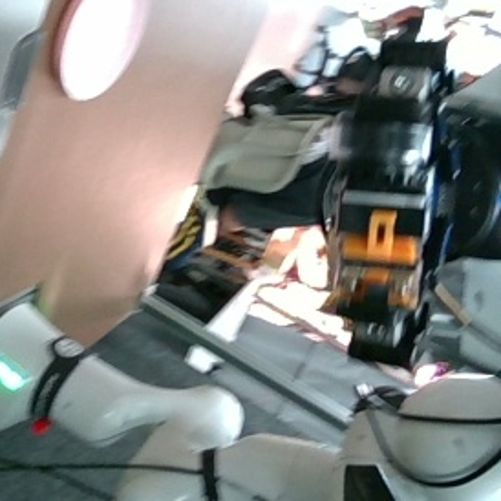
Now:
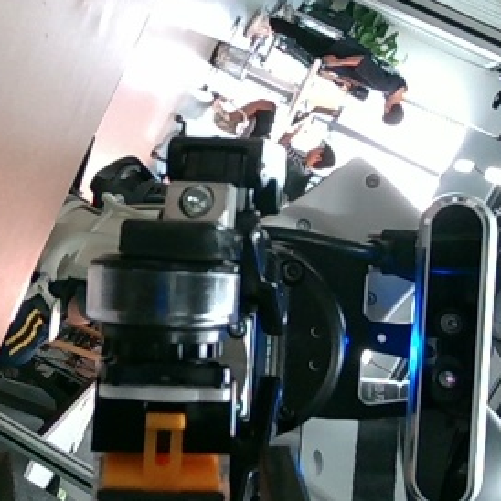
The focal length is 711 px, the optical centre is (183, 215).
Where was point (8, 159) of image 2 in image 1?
[179, 71]
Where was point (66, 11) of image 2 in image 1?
out of view
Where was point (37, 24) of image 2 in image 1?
out of view
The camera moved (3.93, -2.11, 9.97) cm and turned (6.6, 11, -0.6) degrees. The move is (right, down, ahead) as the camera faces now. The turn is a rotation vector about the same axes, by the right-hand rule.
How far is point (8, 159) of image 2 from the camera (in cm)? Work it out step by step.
Same point in image 1: (179, 71)
Lens distortion: small
Without the rotation = (179, 71) rotated by (-6.6, -11, 0.6) degrees = (43, 152)
Disparity in x = 43 - 8 = 35 px
Pixels from centre = 43 - 183 = -140 px
Depth = (focal length * move right - pixels from centre * move ahead) / disparity = (711 * 3.93 - (-140) * 9.97) / 35 = (2794.23 - (-1395.8)) / 35 = 4190.03 / 35 = 119.7 cm
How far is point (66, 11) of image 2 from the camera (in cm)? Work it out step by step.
Same point in image 1: out of view, so can't triangulate
Depth ~ 111.4 cm
